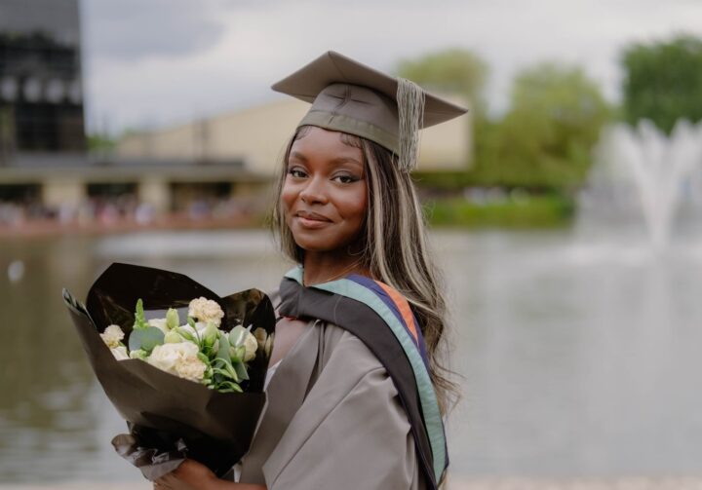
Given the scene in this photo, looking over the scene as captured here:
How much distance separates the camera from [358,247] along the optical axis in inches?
82.0

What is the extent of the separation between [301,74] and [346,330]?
638mm

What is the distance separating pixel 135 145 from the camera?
189ft

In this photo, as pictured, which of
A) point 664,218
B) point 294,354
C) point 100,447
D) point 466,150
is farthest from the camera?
point 466,150

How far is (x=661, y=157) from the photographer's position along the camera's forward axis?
1165 inches

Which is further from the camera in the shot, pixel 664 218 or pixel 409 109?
pixel 664 218

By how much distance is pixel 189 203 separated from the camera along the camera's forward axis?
51094 millimetres

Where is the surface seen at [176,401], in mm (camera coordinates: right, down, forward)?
(-323, 291, 1724)

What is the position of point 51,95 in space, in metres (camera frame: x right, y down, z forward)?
(-16.41, -8.16, 50.84)

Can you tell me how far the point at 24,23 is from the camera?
48.9 metres

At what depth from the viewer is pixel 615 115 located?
53656mm

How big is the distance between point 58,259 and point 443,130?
95.0 ft

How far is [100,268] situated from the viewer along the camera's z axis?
62.2 feet

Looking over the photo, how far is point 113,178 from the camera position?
48906 millimetres

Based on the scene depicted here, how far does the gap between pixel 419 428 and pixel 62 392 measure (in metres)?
6.80

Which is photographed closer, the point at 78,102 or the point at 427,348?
the point at 427,348

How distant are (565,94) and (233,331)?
5197 centimetres

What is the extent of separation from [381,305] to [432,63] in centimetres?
5302

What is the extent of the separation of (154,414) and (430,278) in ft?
2.28

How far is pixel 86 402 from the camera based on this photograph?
764cm

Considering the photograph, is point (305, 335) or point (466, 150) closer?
point (305, 335)

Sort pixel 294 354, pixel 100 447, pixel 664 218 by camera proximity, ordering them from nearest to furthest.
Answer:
pixel 294 354 < pixel 100 447 < pixel 664 218

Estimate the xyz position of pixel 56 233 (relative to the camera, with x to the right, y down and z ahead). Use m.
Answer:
(-11.30, -0.45, 35.59)
